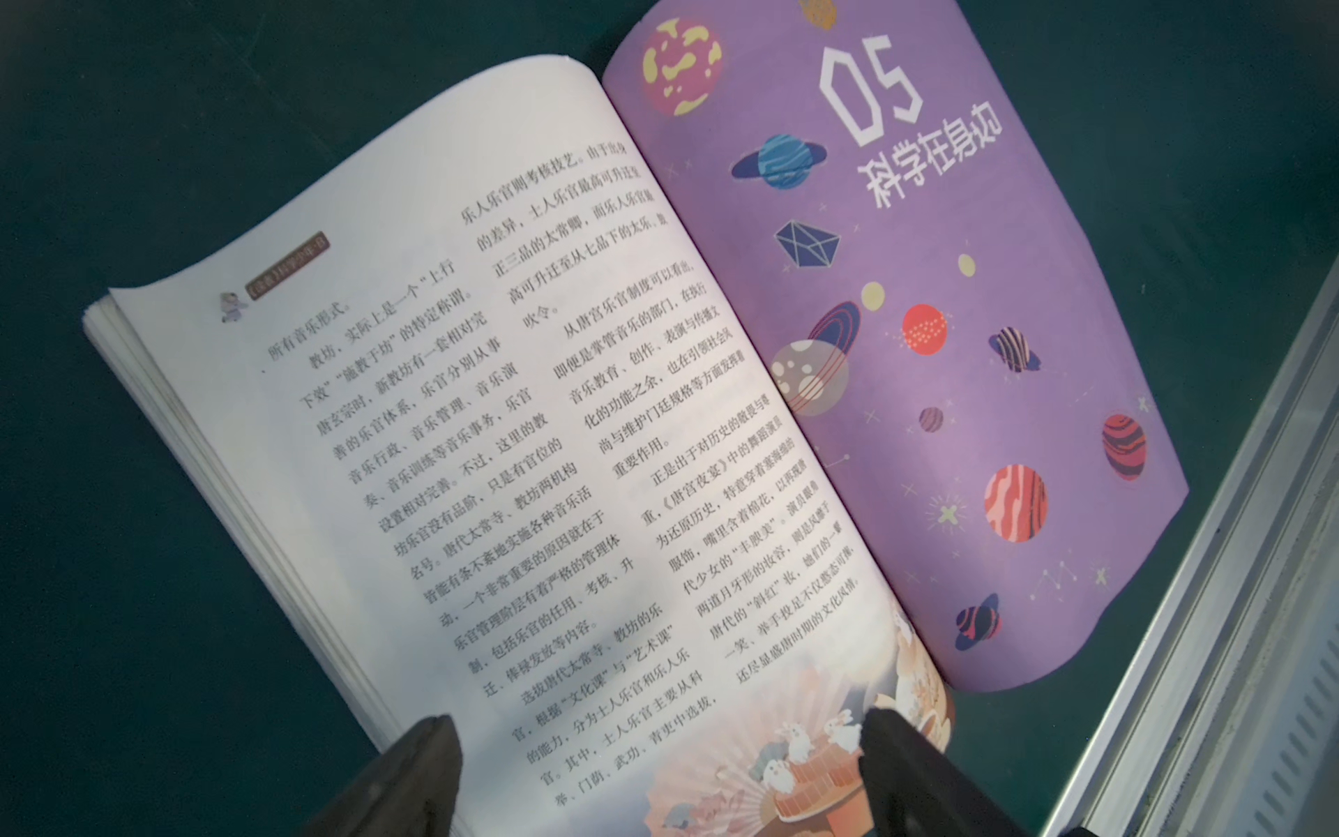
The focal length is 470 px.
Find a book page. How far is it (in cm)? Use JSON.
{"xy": [476, 390], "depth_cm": 13.9}
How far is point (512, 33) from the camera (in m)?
0.165
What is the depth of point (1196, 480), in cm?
23.7
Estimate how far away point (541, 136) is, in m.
0.145
